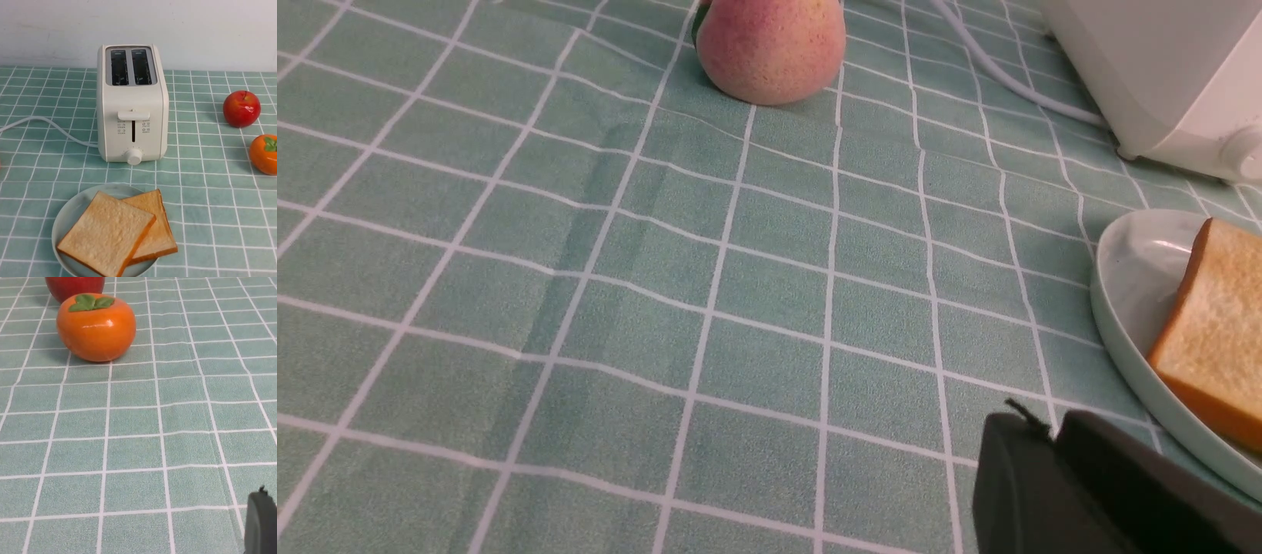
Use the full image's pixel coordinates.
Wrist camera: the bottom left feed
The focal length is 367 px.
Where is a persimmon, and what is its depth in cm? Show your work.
Position in the image: (96, 328)
Opposite edges: (56, 327), (136, 327)
Apparent size = 136 − 56 = 80 px
Physical size ≈ 8.9 cm
Distance = focal length × physical size / apparent size = 367 × 8.9 / 80 = 40.8 cm
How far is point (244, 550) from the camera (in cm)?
25.0
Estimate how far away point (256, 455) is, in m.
0.32
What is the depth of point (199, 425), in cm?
34.8
